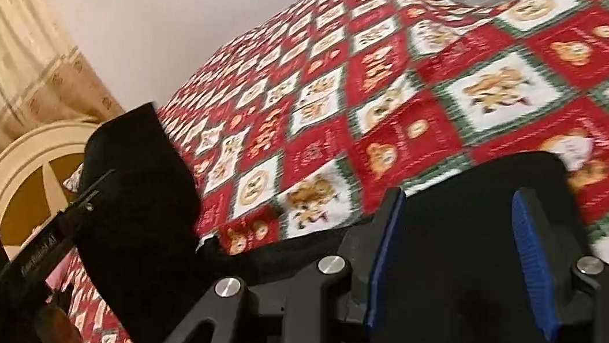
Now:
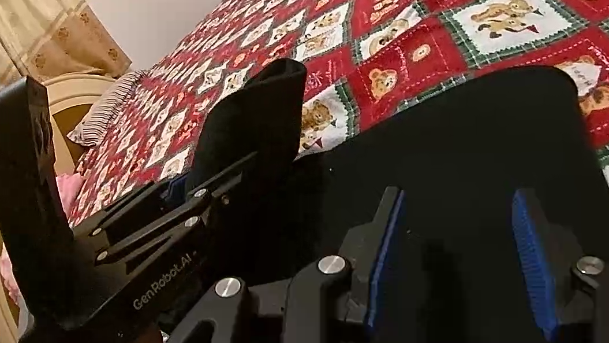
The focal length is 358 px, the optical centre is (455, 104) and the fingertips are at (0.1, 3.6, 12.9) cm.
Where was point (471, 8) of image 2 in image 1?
[464, 80]
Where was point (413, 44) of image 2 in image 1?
[410, 118]
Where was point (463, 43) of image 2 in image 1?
[457, 119]
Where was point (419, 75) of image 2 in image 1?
[417, 153]
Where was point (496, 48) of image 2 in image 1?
[490, 124]
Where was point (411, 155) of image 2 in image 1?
[417, 240]
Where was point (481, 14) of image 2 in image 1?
[474, 87]
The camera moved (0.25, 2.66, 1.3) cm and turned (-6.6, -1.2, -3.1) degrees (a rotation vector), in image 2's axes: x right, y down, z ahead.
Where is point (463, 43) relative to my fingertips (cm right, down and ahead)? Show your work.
Same point in image 1: (457, 119)
Lens distortion: small
Corrected for the turn = (457, 119) rotated by (6.6, 1.2, 3.1) degrees = (465, 78)
Parallax in y = 78 - 43 = 35 px
Pixels from centre = 78 - 104 = -26 px
Depth = (focal length * move down - pixels from centre * move ahead) / parallax = (358 * 2.66 - (-26) * 1.3) / 35 = (952.28 - (-33.8)) / 35 = 986.08 / 35 = 28.2 cm
Right of the camera = (x - centre x) * depth / focal length = (463 - 455) * 28.2 / 358 = 0.6 cm
Down from the camera = (y - centre y) * depth / focal length = (43 - 104) * 28.2 / 358 = -4.8 cm
From the fingertips = (right, down, depth) - fingertips = (0.6, -4.8, 28.2) - (0.1, 3.6, 12.9) = (0.5, -8.4, 15.3) cm
Would the fingertips close on that exact spot? no
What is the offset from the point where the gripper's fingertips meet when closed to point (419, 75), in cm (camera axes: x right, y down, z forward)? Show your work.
Same point in image 1: (417, 153)
Lens distortion: small
Corrected for the turn = (417, 153) rotated by (6.6, 1.2, 3.1) degrees = (423, 110)
Parallax in y = 110 - 75 = 35 px
Pixels from centre = 110 - 104 = 6 px
Depth = (focal length * move down - pixels from centre * move ahead) / parallax = (358 * 2.66 - 6 * 1.3) / 35 = (952.28 - 7.8) / 35 = 944.48 / 35 = 27.0 cm
Right of the camera = (x - centre x) * depth / focal length = (419 - 455) * 27.0 / 358 = -2.7 cm
Down from the camera = (y - centre y) * depth / focal length = (75 - 104) * 27.0 / 358 = -2.2 cm
From the fingertips = (right, down, depth) - fingertips = (-2.7, -2.2, 27.0) - (0.1, 3.6, 12.9) = (-2.8, -5.8, 14.1) cm
Would the fingertips close on that exact spot? no
